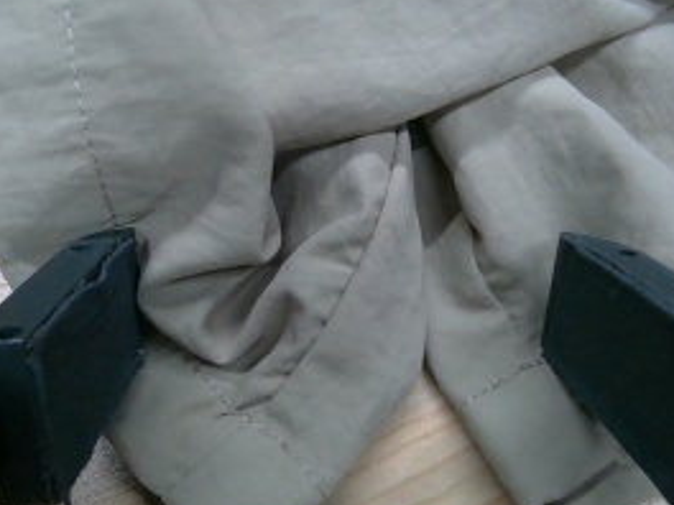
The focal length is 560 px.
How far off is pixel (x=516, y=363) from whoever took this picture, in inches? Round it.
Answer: 4 in.
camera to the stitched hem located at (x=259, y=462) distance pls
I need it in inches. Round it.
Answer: 3 in.
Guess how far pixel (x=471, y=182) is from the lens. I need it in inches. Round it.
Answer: 4 in.
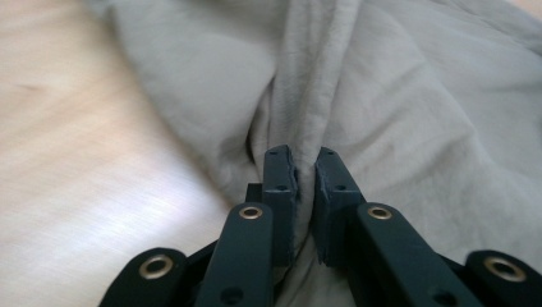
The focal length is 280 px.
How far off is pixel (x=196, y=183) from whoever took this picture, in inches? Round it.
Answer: 4 in.
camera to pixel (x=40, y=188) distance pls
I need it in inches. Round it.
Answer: 4 in.
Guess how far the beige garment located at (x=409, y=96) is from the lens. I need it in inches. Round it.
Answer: 5 in.
